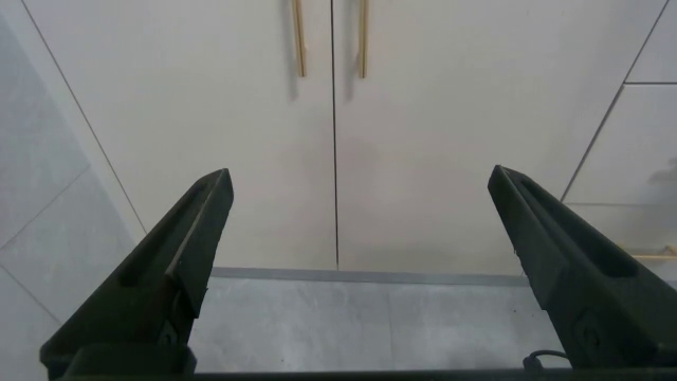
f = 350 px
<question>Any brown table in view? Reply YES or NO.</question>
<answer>NO</answer>
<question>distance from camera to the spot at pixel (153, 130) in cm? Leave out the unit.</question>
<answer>54.3</answer>
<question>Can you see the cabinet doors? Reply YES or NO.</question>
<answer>YES</answer>
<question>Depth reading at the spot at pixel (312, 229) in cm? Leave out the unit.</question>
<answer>67.7</answer>
